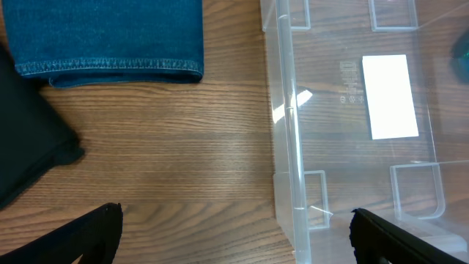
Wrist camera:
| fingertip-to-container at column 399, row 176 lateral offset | Right by 23.5 cm. |
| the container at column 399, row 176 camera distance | 33.8 cm. |
